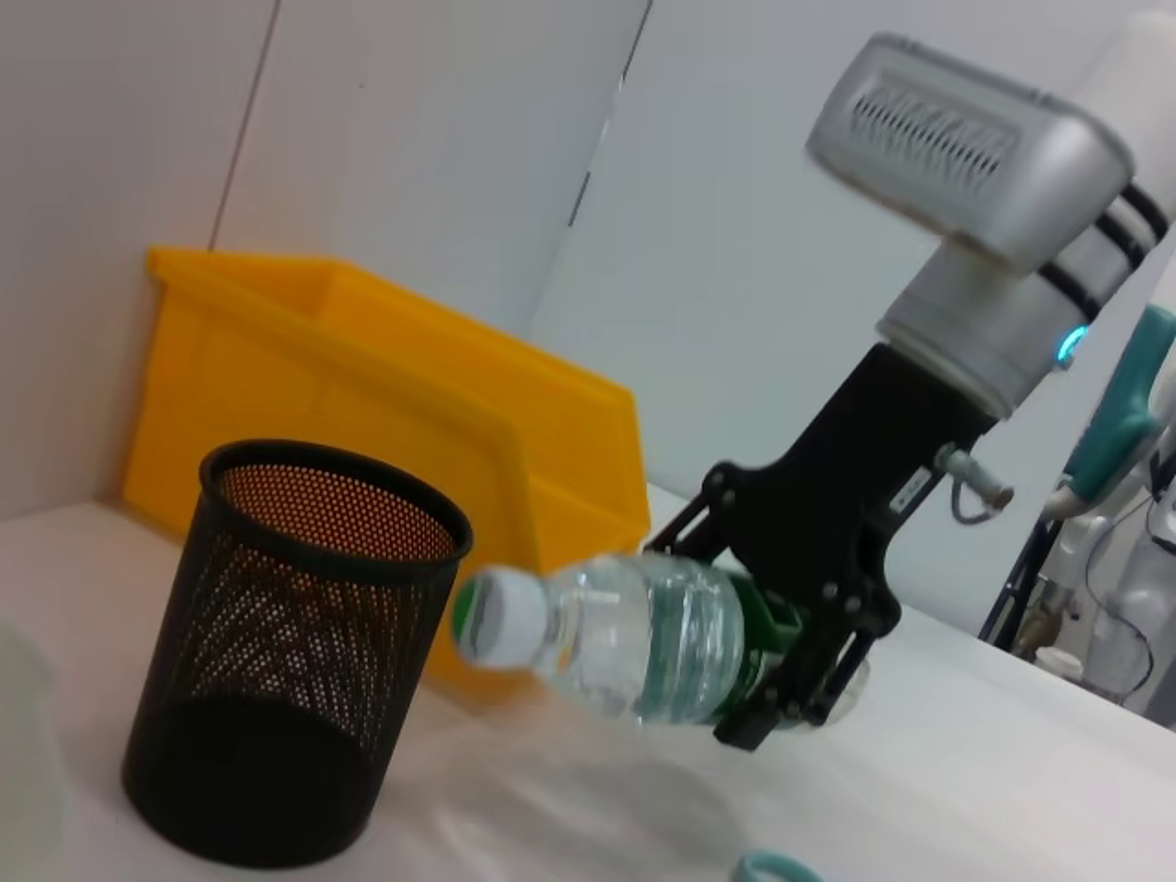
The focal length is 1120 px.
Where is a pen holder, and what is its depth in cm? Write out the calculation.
Position in the image: (294, 662)
Edge pixels: (162, 625), (414, 691)
Size in the image = sqrt((414 - 162)**2 + (691 - 625)**2) = 260 px
Physical size ~ 7.6 cm
Depth = focal length * physical size / size in the image = 1120 * 7.6 / 260 = 32.7 cm
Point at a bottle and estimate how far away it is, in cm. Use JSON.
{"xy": [614, 634], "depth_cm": 37.9}
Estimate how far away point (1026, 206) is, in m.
0.324
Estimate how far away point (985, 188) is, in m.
0.327
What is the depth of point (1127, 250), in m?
0.367
